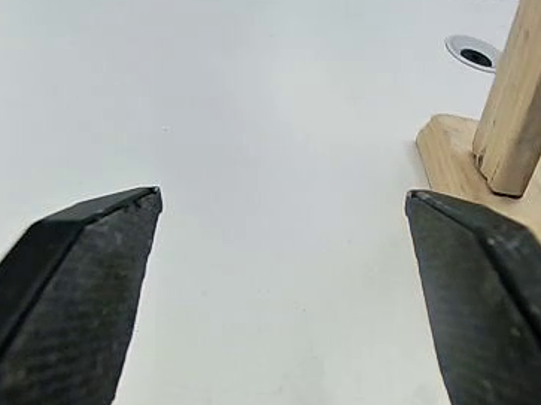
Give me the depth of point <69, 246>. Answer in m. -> 0.07m.
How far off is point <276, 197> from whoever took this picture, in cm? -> 23cm.
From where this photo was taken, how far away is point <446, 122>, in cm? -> 27cm.
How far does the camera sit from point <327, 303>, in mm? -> 197mm.
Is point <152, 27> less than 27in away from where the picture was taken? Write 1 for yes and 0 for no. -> 1
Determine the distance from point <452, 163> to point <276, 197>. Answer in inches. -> 4in.
